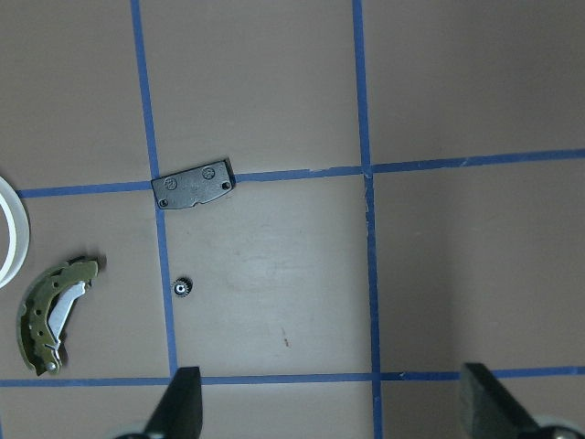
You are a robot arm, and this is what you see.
Question: What is the distance between the camera and the point at (22, 405)? Answer in m.
Answer: 0.526

Question: Estimate how far from the lens the point at (323, 97) is. Answer in m.
Answer: 0.456

Question: Say the depth of the point at (412, 192). Answer in m.
Answer: 0.462

